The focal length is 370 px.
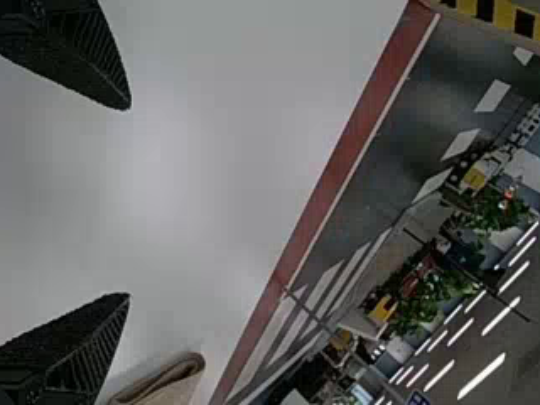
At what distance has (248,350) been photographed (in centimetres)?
441.4

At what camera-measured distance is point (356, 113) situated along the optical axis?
8.507 feet

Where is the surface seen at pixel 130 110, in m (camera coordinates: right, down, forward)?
(-0.109, -0.072, 0.286)

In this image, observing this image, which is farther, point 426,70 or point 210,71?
point 426,70

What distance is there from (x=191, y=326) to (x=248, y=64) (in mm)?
454

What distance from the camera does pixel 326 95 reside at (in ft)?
1.591

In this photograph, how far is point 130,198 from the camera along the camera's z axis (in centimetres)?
34.2

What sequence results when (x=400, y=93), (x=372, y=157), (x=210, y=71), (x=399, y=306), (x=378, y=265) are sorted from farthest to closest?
(x=399, y=306)
(x=378, y=265)
(x=372, y=157)
(x=400, y=93)
(x=210, y=71)

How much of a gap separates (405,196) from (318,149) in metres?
5.469

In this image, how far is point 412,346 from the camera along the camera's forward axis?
394.63 inches

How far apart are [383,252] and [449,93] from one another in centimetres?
377.6

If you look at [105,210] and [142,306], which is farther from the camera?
[142,306]

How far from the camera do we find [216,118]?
36.2 centimetres

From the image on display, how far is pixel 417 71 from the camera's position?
295.2cm

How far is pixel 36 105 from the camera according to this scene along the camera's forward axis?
23.3 cm

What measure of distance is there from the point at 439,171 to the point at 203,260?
268.34 inches

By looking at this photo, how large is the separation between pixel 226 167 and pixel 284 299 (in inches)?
156.20

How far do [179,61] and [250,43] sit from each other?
7.6 centimetres

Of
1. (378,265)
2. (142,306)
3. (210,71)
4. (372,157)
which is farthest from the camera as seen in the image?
(378,265)

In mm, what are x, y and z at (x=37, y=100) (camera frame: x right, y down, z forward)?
(-147, -65, 232)

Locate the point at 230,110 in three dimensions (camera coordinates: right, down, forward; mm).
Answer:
(-40, -93, 369)

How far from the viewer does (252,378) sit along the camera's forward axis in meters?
5.538
